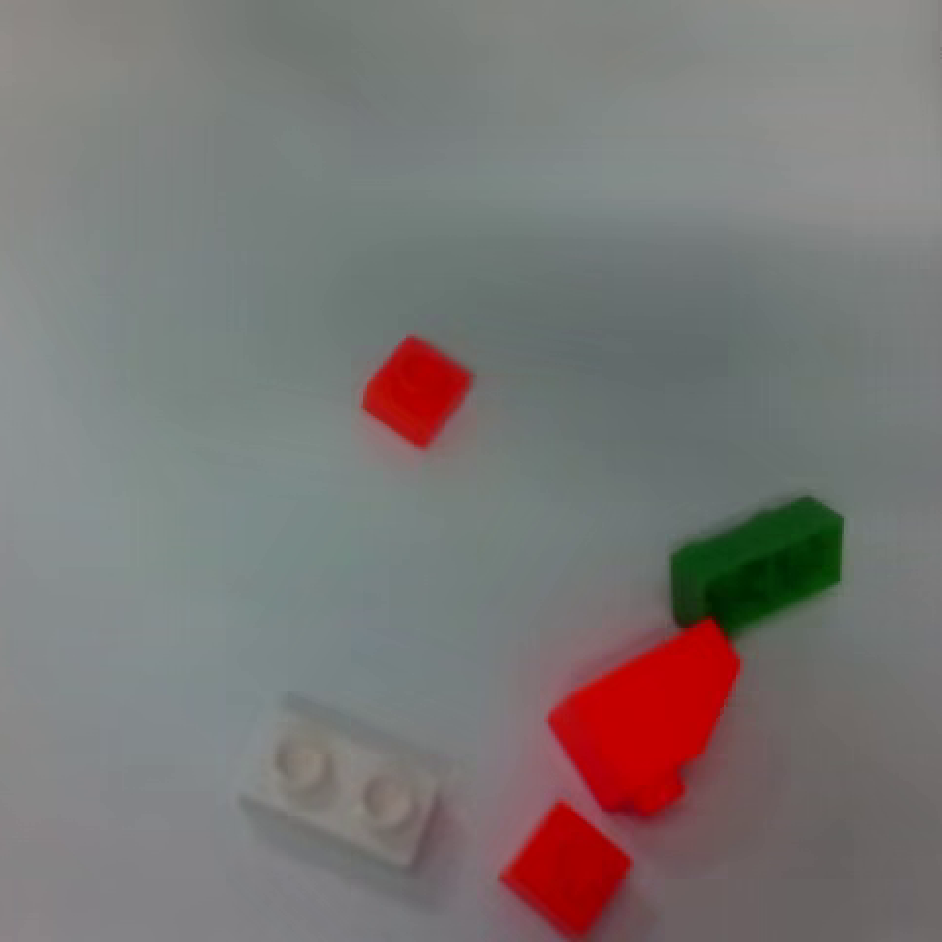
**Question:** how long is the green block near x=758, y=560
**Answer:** about 0.034 m

